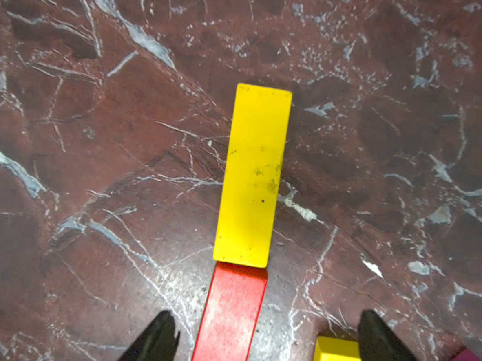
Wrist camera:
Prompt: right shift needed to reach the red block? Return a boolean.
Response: False

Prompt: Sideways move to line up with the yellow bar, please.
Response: The left/right gap between the gripper fingers and the yellow bar measures 0.8 cm to the left.

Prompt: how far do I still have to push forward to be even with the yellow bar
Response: Looking down the gripper's axis, the fingertips are behind the yellow bar by 6.7 cm.

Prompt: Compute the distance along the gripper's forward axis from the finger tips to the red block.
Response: The fingertips would draw even with the red block after a forward move of 3.4 cm.

